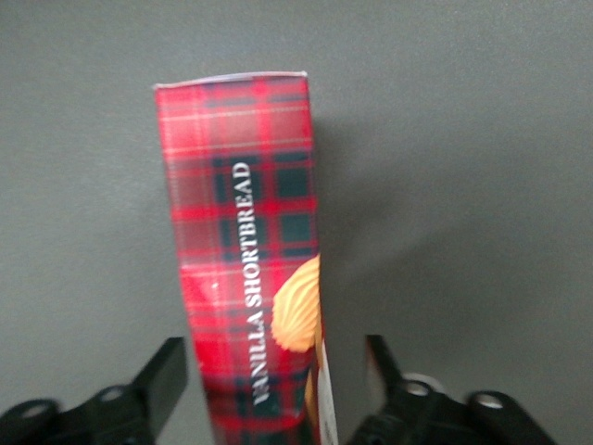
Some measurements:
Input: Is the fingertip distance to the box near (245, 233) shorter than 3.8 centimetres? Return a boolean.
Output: False
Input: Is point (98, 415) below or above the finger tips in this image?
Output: Below
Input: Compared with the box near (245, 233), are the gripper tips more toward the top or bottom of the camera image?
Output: Bottom
